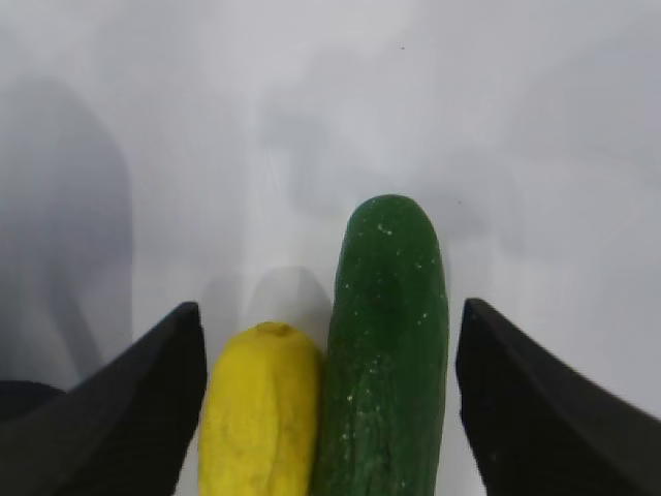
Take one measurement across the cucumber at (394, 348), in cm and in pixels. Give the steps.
Actual size ≈ 4.0 cm
Edges: (328, 342), (446, 354)
Apparent size = √((446 - 328)² + (354 - 342)²) = 119 px
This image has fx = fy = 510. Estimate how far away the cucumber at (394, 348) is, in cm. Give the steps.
Depth = focal length · actual size / apparent size = 510 · 4.0 / 119 = 17.1 cm
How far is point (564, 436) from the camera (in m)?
0.070
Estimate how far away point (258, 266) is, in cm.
22.8
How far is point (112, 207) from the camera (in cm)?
26.2
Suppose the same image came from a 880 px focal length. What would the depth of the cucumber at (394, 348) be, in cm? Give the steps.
Depth = focal length · actual size / apparent size = 880 · 4.0 / 119 = 29.6 cm
